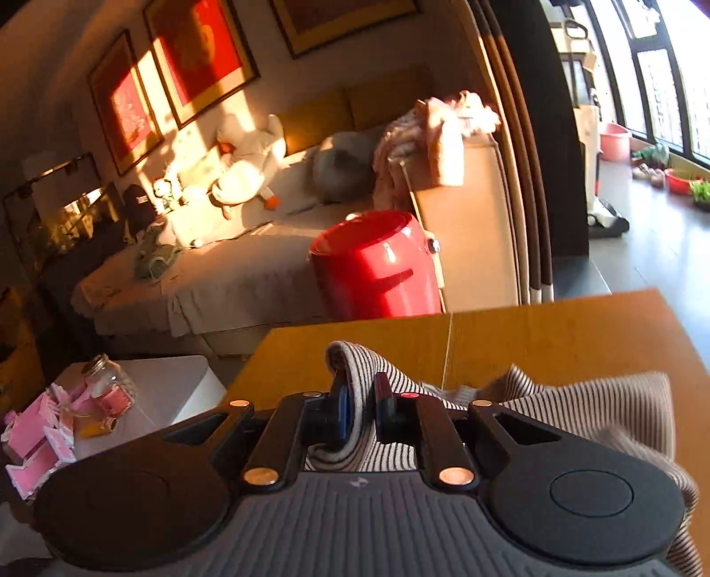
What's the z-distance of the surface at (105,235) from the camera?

203cm

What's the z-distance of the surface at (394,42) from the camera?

118cm

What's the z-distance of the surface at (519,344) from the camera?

30cm

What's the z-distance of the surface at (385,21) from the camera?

113cm

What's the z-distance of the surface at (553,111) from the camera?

91cm

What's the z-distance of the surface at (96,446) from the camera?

56cm

